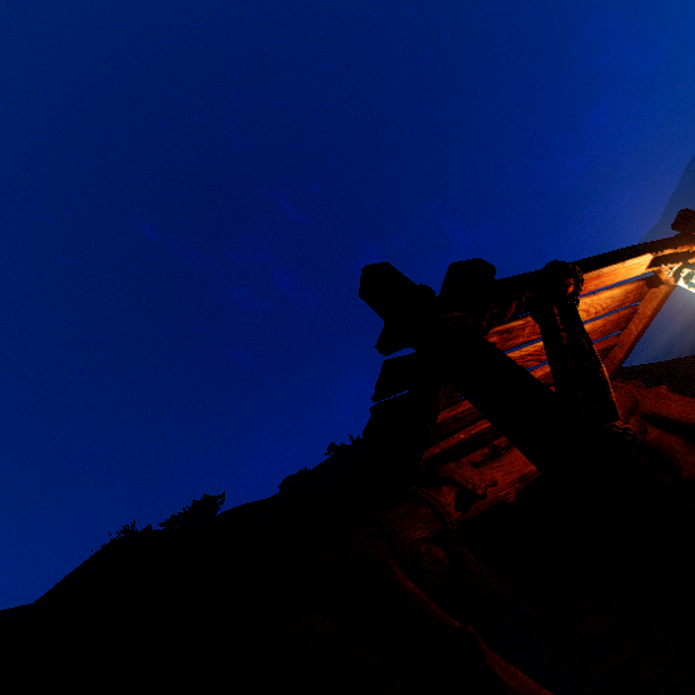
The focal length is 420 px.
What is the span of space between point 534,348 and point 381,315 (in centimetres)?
218

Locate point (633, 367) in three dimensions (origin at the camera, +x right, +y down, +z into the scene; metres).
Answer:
(6.01, 0.41, 8.95)

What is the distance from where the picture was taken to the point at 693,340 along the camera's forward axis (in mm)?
47574

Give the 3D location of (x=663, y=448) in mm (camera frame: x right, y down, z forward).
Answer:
(4267, 1343, 5754)

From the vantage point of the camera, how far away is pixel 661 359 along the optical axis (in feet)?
193

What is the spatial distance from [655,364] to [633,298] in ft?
16.5

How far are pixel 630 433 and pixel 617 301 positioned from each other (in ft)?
12.2

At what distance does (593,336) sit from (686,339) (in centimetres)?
6220

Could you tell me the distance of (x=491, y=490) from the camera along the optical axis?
4197mm

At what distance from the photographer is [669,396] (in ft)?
18.5

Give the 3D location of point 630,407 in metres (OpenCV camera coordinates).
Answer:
(3.80, 0.79, 5.70)

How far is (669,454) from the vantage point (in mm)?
5719

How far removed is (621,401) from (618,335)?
0.89 metres

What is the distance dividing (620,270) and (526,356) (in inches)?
42.9

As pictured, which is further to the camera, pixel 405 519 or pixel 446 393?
pixel 405 519

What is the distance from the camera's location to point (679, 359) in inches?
347

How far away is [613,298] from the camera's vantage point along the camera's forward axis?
4537 mm

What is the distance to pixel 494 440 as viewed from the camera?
201 inches

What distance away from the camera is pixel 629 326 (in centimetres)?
535

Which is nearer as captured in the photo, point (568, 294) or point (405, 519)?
point (568, 294)
